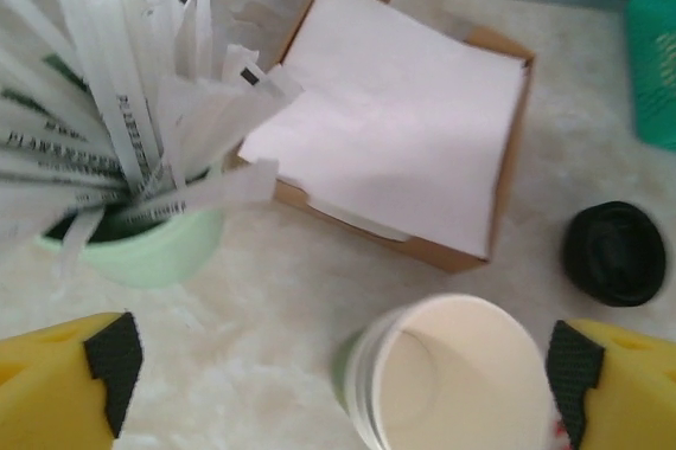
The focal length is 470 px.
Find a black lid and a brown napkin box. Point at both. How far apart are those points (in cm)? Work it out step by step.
Black lid: at (613, 252), depth ≈ 41.2 cm
Brown napkin box: at (408, 136), depth ≈ 38.3 cm
Offset across the image ≈ 21.3 cm
Depth offset = 41.2 - 38.3 = 2.9 cm
Straight-line distance = sqrt(offset across the image^2 + depth offset^2) = sqrt(21.3^2 + 2.9^2) = 21.5 cm
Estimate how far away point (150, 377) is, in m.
0.32
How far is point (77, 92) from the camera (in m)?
0.23
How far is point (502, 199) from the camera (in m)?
0.37
